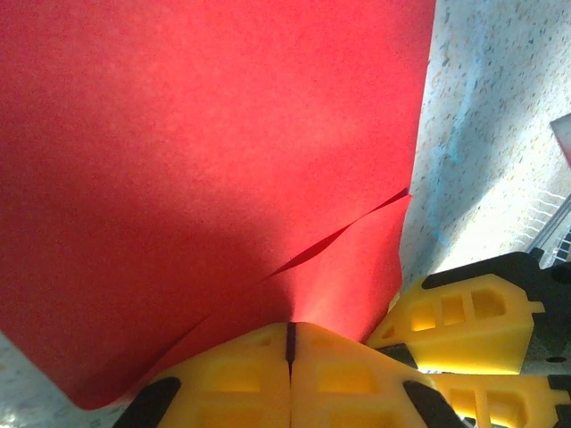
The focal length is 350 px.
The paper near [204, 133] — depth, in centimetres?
5.4 cm

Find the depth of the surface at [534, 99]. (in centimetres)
16.3 cm

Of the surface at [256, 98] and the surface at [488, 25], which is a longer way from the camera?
The surface at [488, 25]

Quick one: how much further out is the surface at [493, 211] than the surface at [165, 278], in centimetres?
13.7 cm

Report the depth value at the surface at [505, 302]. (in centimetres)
11.1 cm

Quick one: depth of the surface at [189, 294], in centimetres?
6.5 cm

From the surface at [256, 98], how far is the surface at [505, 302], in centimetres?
10.5 cm

